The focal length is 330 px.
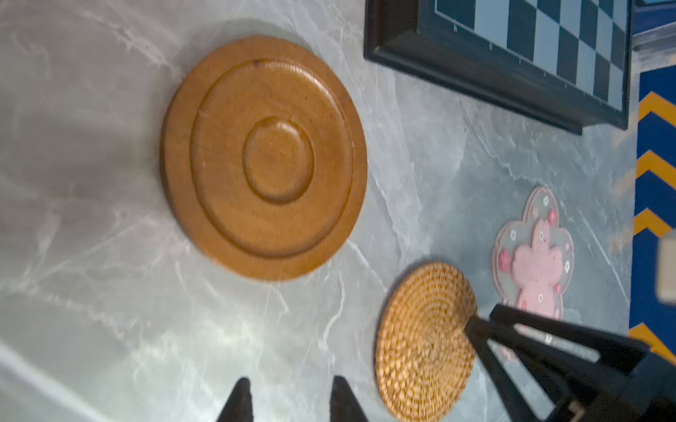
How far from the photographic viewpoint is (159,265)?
13.3cm

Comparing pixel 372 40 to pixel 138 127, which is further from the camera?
pixel 372 40

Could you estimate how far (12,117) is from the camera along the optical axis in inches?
3.97

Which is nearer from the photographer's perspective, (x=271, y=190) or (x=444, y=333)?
(x=271, y=190)

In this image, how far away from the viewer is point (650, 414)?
0.181m

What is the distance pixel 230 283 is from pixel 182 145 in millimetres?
65

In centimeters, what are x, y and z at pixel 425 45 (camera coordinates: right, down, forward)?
(4.7, -8.6, 19.1)

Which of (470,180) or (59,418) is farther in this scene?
(470,180)

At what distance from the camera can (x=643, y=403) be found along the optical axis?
0.177 metres

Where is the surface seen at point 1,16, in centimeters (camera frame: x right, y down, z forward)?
(-11.5, -6.3, 9.8)

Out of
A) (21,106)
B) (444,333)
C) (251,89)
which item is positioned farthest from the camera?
(444,333)

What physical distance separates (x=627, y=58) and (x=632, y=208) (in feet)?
0.784

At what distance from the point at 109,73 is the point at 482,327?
254 mm

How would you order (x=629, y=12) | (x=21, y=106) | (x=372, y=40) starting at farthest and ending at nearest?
(x=629, y=12) → (x=372, y=40) → (x=21, y=106)

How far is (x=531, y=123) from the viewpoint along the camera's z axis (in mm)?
328

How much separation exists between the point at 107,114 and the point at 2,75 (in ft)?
0.108

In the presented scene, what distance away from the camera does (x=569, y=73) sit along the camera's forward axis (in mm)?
282

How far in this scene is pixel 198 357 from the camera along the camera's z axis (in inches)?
5.69

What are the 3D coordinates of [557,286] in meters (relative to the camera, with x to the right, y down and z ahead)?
(0.219, 0.072, 0.371)

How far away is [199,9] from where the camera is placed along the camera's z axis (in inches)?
5.50

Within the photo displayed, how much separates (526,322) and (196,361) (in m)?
0.225

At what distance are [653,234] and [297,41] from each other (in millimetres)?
635

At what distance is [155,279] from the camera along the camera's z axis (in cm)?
13.2
